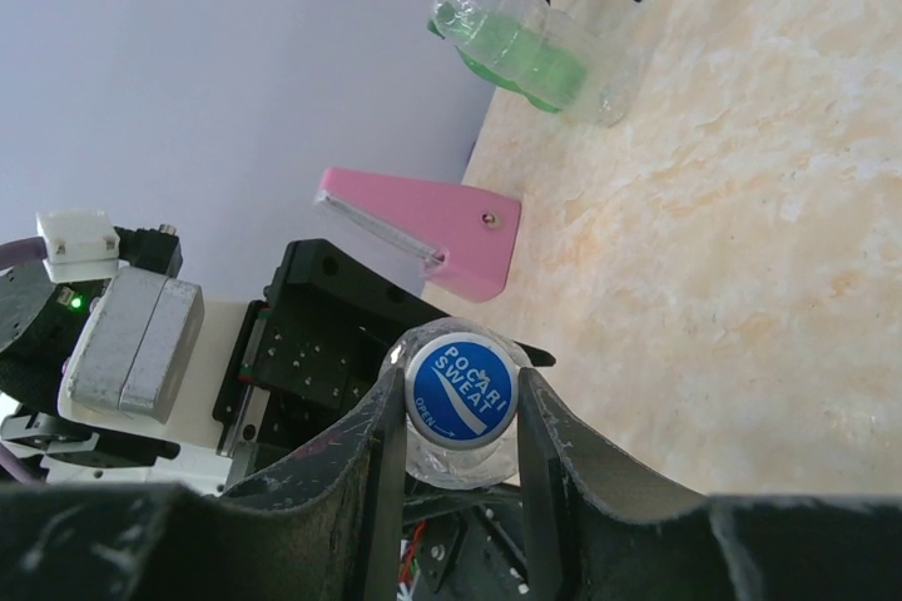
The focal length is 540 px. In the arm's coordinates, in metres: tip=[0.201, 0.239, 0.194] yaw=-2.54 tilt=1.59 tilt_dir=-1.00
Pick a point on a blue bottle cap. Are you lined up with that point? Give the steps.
Blue bottle cap: pixel (460, 376)
Going straight down, the gripper lands at: (852, 508)
Gap right in the picture ≈ 0.013 m (measured in the arm's xy plane; from this camera angle, the point appears left of the landing spot)
Gap up in the picture ≈ -0.010 m (measured in the arm's xy plane; from this camera angle, the point appears above the landing spot)
Picture right, in the arm's axes = (cos(yaw), sin(yaw)) = (cos(-2.54), sin(-2.54)) = (-0.824, -0.566)
Picture up, in the arm's axes = (-sin(yaw), cos(yaw)) = (0.566, -0.824)
Move = gap right × picture right + gap up × picture up = 0.013 × (-0.824, -0.566) + (-0.010) × (0.566, -0.824) = (-0.016, 0.001) m
Target = tip + move = (0.201, 0.239) + (-0.016, 0.001) = (0.185, 0.240) m
Distance to move = √((-0.016)² + 0.001²) = 0.016 m
Lined up (within 0.02 m)? 0.016 < 0.02, so yes
